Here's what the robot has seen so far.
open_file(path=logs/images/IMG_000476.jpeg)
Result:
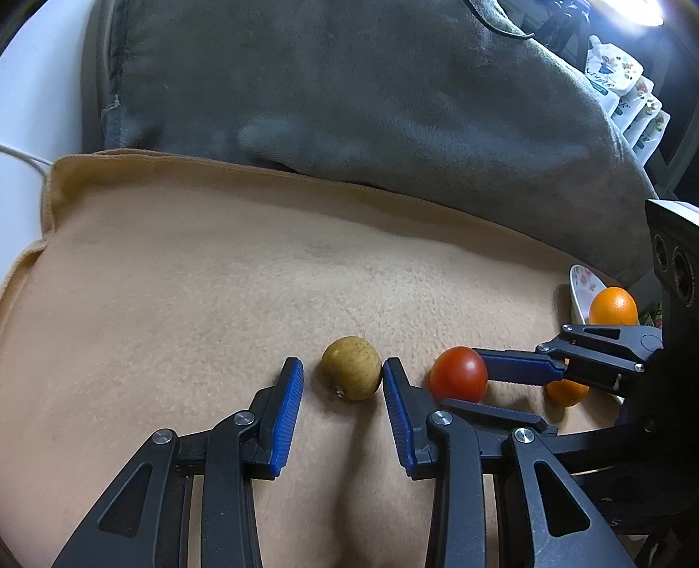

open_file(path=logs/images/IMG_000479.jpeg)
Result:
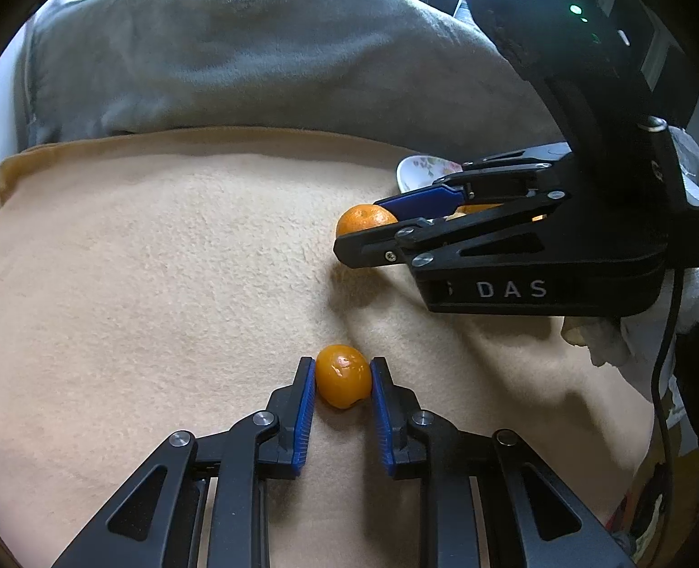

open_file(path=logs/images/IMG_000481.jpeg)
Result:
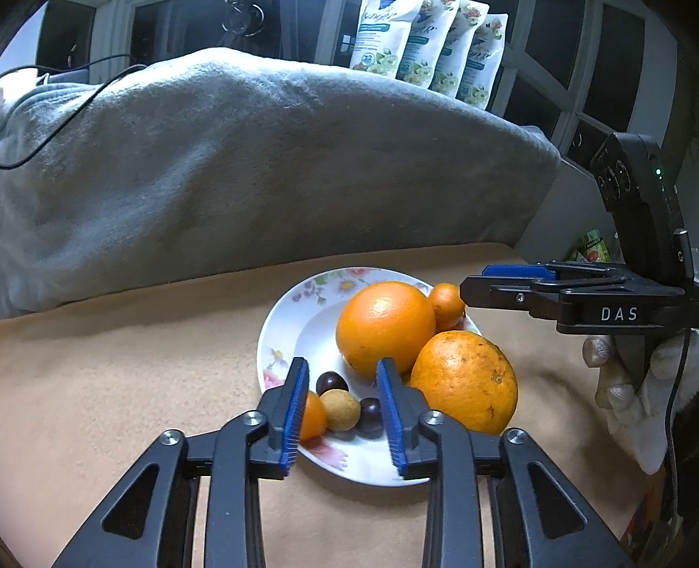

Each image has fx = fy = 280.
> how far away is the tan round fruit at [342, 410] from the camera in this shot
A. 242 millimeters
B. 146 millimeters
B
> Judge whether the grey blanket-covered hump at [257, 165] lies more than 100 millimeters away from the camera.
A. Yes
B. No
A
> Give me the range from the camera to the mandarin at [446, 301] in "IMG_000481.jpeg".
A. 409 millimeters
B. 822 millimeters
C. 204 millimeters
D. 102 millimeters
C
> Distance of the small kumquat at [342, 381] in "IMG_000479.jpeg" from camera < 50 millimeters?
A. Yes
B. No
B
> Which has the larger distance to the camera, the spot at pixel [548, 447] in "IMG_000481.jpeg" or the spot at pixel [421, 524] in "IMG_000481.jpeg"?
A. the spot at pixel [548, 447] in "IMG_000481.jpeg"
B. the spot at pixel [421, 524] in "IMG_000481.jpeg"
A
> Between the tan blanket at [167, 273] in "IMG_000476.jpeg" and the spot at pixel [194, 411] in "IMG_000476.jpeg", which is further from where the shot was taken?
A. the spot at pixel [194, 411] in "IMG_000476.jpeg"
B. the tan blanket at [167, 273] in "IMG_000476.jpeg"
B
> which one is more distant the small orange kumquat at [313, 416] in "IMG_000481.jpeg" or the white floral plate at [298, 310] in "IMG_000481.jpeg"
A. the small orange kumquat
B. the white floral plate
B
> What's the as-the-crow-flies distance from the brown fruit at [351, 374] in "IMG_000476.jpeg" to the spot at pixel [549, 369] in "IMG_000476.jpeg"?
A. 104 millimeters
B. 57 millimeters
A
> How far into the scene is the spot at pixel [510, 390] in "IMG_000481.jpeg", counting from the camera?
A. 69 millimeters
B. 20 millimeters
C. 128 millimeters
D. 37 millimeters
C
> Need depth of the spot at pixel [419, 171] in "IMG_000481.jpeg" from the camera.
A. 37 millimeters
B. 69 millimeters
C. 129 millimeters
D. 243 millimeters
D
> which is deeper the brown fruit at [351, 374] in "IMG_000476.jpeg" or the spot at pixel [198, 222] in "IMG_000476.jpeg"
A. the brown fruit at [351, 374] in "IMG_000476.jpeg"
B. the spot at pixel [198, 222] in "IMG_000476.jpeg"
B
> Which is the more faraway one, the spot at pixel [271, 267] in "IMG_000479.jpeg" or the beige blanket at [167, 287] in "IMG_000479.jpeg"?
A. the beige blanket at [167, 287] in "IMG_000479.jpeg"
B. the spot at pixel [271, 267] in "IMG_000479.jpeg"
B
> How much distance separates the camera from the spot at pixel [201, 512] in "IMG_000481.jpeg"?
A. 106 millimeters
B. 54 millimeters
A
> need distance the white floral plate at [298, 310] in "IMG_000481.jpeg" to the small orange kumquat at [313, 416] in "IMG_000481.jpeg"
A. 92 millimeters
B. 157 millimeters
A
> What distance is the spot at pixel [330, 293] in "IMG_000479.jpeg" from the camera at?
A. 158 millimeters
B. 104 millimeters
A
